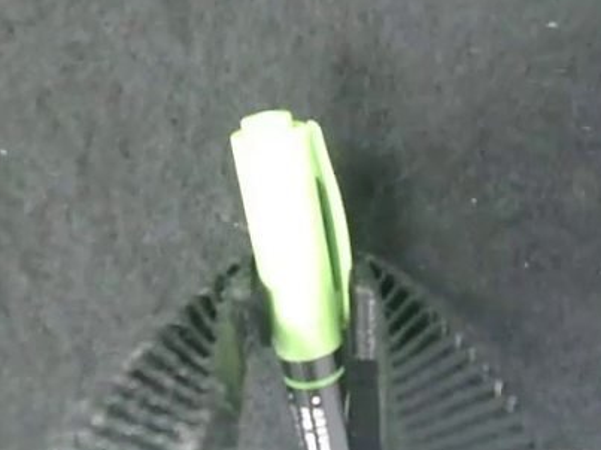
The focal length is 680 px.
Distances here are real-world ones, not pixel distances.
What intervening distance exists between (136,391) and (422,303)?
0.05 m

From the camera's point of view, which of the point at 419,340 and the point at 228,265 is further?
the point at 228,265

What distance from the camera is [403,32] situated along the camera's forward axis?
0.406 ft

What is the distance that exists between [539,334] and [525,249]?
0.058 feet

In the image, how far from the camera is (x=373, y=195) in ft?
0.43

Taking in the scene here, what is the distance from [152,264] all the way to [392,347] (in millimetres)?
56

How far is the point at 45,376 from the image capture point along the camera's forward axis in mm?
146

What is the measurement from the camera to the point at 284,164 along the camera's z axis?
0.346ft

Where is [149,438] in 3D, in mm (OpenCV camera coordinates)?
(-19, 27, 89)

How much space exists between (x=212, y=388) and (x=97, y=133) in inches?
2.43

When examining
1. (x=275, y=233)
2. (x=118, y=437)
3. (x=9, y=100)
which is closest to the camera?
(x=118, y=437)

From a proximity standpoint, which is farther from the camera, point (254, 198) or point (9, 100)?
point (9, 100)

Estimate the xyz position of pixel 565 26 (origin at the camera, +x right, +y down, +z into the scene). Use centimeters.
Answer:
(4.9, -3.7, 12.1)

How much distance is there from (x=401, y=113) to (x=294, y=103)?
2.1 centimetres

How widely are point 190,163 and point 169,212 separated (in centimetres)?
1.1

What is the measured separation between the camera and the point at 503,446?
0.09 meters

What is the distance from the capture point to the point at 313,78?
0.13 m

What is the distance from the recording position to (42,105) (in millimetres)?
134

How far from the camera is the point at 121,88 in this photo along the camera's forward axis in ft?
0.43

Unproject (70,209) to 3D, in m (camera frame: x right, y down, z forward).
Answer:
(-0.045, -0.003, 0.138)

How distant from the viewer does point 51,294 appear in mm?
142

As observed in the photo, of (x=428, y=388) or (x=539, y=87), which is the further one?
(x=539, y=87)

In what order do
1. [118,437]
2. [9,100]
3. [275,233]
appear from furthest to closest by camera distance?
[9,100] → [275,233] → [118,437]
